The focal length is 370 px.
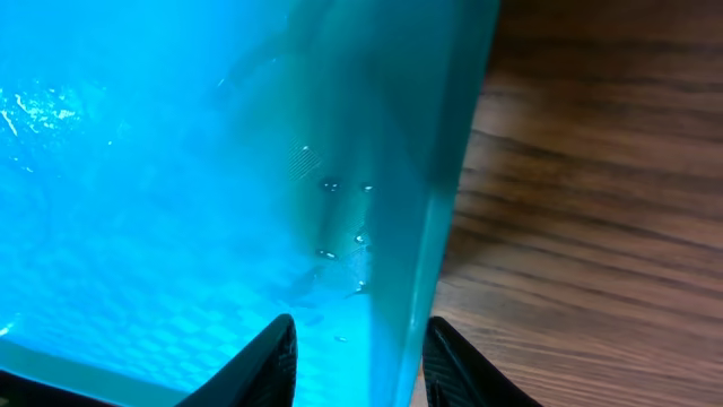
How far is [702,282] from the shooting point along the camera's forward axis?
8.1cm

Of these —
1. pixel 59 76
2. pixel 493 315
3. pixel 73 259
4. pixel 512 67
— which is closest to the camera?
pixel 512 67

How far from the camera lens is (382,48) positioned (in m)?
0.064

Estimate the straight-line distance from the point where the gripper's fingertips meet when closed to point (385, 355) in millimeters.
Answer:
46

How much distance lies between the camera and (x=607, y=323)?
0.321 ft

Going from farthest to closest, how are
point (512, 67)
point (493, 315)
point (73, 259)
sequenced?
point (73, 259), point (493, 315), point (512, 67)

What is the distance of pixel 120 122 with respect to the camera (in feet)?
0.297

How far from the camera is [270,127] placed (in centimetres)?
8.0

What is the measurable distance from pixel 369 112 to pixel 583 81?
0.122 feet

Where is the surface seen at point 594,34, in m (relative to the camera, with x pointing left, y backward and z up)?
(-0.036, -0.055, 0.026)

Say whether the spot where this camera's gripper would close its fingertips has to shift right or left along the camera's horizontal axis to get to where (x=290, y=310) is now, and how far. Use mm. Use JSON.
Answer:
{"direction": "left", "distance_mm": 24}

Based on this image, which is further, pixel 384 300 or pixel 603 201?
pixel 384 300

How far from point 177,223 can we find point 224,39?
64 millimetres

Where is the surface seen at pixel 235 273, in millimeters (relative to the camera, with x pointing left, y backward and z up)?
(41, -123, -24)

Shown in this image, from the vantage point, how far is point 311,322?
13.2 cm

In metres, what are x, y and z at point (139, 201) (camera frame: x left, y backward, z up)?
(0.066, -0.110, 0.000)

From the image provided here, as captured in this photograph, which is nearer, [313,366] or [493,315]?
[493,315]

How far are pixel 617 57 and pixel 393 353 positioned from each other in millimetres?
111

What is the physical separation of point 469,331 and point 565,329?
0.027m

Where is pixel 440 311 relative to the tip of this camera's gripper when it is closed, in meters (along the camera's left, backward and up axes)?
(-0.025, -0.017, 0.001)

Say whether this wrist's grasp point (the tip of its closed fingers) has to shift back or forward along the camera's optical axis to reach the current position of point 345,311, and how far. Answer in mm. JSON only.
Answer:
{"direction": "forward", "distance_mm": 27}

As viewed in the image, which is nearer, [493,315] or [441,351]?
[441,351]

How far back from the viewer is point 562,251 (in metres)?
0.085

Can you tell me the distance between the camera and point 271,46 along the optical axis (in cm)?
6.9

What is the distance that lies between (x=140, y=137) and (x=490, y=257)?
0.307 feet

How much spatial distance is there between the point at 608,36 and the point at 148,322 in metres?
0.194

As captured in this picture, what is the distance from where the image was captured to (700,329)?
91 mm
